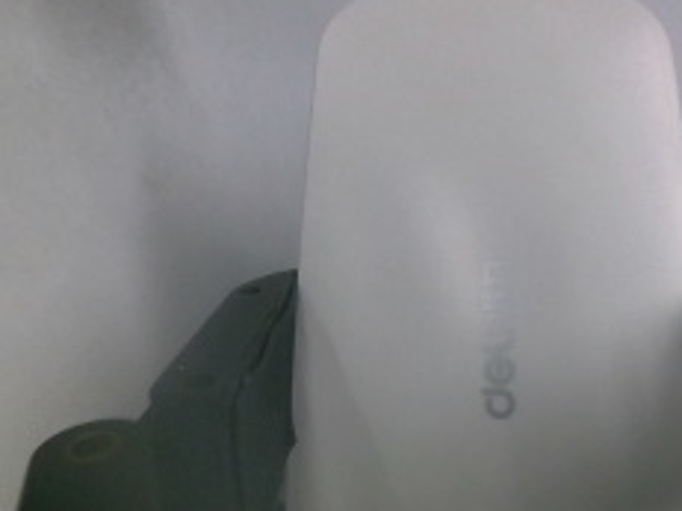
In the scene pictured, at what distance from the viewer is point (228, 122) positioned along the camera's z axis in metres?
0.180

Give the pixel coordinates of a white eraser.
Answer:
[497,290]

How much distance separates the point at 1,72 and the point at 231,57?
0.058m

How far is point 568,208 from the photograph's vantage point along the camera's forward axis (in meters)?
0.086

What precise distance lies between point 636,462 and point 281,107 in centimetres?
14.6

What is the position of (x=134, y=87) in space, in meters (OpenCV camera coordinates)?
(-0.051, -0.042, 0.173)

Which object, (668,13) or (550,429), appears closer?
(550,429)

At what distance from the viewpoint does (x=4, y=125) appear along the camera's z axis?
0.153 m

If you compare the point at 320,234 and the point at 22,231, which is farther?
the point at 22,231

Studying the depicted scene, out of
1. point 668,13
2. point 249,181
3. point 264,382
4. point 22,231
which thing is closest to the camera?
point 264,382

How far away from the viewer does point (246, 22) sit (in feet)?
0.663

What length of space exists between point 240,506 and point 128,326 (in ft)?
0.279

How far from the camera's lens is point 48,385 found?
5.11 inches

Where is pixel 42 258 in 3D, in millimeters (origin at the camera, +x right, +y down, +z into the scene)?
(-60, 1, 142)

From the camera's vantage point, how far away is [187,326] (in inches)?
5.77

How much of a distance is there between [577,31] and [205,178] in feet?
0.330

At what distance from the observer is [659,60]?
0.093 m

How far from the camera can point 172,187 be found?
16.2cm
